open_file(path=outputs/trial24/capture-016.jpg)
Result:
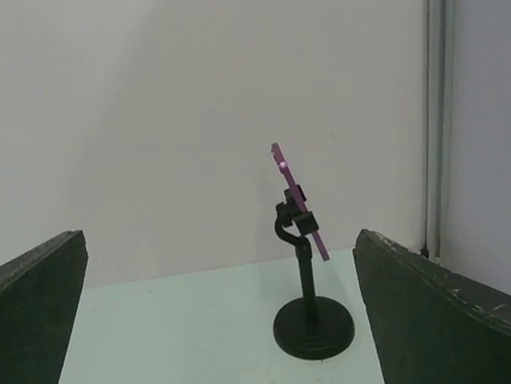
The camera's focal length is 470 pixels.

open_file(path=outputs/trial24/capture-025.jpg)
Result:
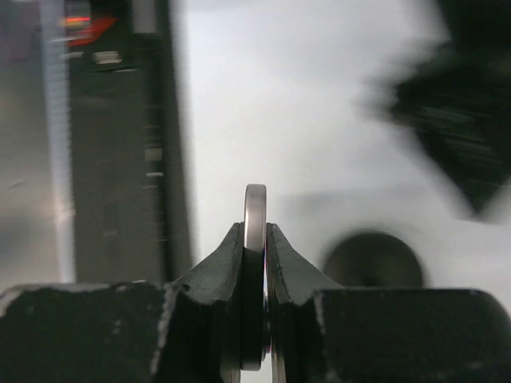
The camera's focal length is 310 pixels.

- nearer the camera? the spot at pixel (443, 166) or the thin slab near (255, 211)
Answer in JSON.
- {"value": "thin slab near (255, 211)"}
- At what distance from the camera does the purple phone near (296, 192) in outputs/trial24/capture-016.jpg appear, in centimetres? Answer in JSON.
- {"value_cm": 53.1}
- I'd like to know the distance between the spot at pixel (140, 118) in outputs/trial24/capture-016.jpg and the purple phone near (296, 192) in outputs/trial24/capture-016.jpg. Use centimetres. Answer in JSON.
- {"value_cm": 29.7}
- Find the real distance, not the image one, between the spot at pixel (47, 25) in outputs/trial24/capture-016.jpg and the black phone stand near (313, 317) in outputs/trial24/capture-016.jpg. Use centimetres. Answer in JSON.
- {"value_cm": 54.7}
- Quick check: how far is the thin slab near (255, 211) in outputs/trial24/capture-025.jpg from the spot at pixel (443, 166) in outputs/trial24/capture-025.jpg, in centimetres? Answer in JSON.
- {"value_cm": 10.4}
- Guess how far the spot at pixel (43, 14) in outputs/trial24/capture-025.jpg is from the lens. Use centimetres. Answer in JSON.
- {"value_cm": 40.0}
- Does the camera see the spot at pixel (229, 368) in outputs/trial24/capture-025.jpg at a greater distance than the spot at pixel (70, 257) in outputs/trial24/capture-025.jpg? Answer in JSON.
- {"value": false}
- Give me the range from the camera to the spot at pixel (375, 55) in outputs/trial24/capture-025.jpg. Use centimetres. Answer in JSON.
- {"value_cm": 34.7}
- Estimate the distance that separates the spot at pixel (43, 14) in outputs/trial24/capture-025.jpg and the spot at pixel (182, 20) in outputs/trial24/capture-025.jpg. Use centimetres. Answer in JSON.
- {"value_cm": 18.7}
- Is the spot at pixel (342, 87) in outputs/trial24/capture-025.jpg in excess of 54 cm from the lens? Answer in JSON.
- {"value": false}
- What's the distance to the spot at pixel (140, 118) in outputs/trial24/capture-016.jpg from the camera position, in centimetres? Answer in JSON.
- {"value_cm": 69.8}
